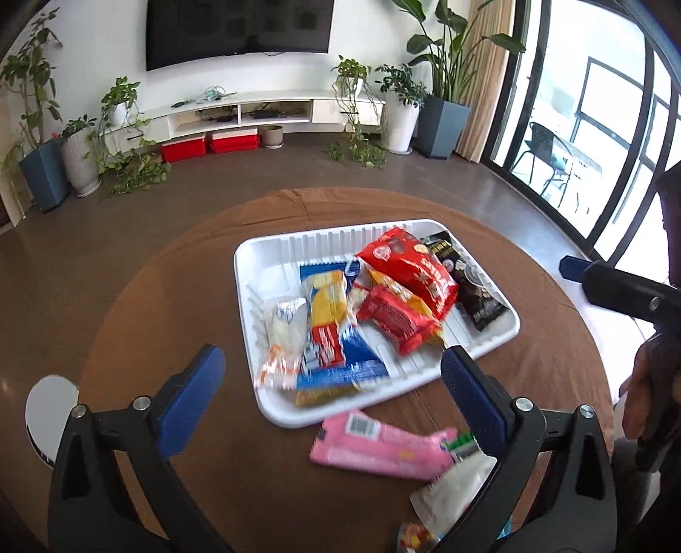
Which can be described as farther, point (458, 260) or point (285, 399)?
point (458, 260)

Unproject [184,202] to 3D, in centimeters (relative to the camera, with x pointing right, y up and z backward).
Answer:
(-83.0, 39.6, -125.7)

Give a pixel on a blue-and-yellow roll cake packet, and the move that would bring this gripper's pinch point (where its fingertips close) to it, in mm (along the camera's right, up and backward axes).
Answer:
(330, 332), offset (-3, -9, -64)

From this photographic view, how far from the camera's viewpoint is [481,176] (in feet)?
7.057

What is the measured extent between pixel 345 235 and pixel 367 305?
0.370ft

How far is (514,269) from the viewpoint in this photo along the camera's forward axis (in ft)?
1.201

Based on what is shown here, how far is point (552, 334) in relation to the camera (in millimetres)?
278

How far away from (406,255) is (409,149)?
89.95 inches

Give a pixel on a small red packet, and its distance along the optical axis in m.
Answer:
[393,319], 0.247 m

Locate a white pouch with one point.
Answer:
(455,488)

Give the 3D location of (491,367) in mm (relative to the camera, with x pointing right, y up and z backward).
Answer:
(177, -105, -244)

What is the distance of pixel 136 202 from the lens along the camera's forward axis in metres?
1.233

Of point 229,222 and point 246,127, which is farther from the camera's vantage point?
point 246,127

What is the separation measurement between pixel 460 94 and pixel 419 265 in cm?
247.8

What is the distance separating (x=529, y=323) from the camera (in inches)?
11.41

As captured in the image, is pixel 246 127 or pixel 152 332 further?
pixel 246 127

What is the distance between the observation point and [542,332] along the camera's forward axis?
0.280 metres

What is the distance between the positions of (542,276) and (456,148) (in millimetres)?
2645

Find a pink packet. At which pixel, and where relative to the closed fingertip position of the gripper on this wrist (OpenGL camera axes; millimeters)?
(383,446), offset (37, -95, -35)

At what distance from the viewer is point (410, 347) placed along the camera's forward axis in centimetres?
23.5

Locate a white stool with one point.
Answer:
(51, 417)

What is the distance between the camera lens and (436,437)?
17.7 cm

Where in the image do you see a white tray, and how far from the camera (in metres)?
(255, 272), 0.296 metres
